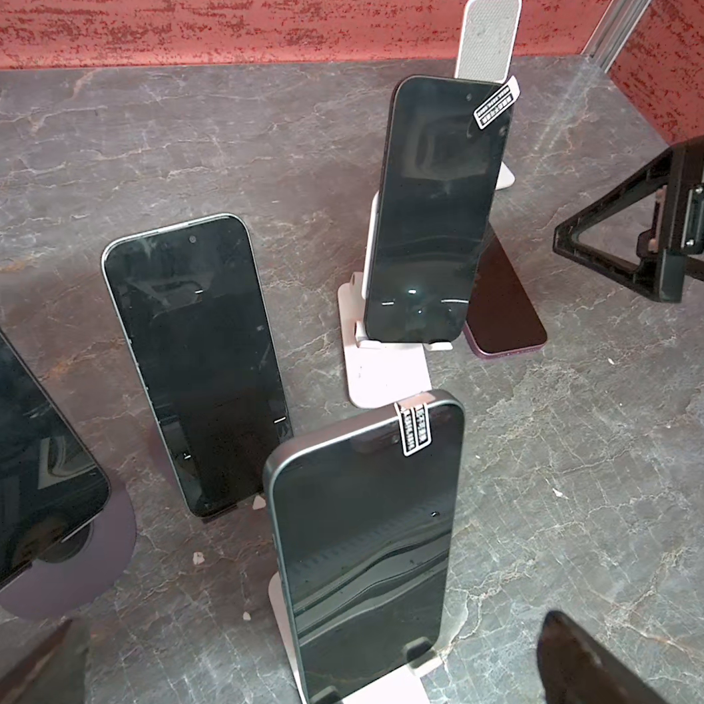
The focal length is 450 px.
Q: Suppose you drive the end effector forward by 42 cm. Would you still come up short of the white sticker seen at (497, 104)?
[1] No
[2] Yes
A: 1
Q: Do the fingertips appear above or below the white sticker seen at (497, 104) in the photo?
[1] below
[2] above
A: 1
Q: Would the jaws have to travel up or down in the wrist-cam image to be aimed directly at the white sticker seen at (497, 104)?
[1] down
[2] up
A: 2
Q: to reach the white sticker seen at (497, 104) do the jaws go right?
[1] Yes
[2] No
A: 1
